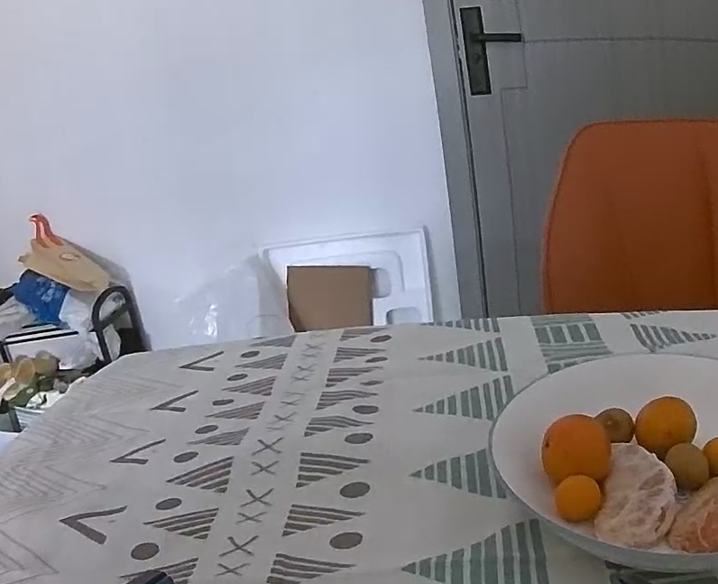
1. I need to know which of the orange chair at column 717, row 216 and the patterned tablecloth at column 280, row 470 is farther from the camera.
the orange chair
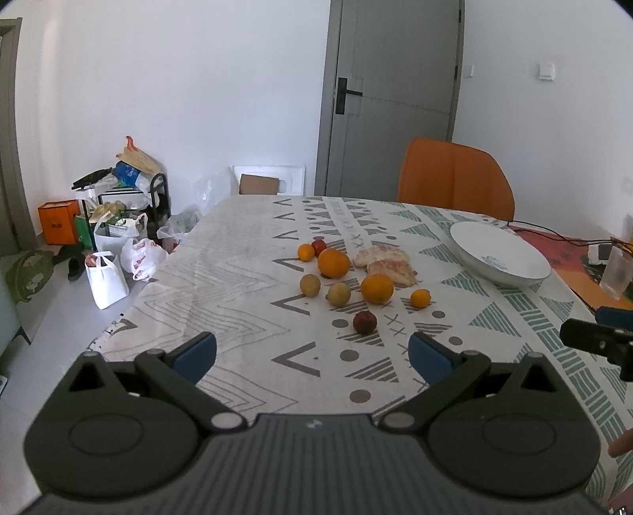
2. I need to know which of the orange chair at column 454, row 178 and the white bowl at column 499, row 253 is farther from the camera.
the orange chair
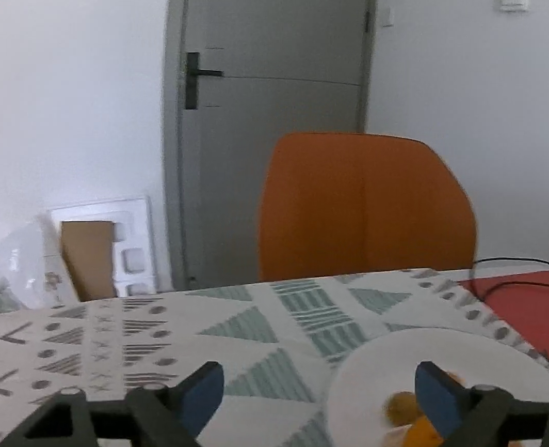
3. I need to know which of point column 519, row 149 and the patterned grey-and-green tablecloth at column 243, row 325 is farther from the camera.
point column 519, row 149
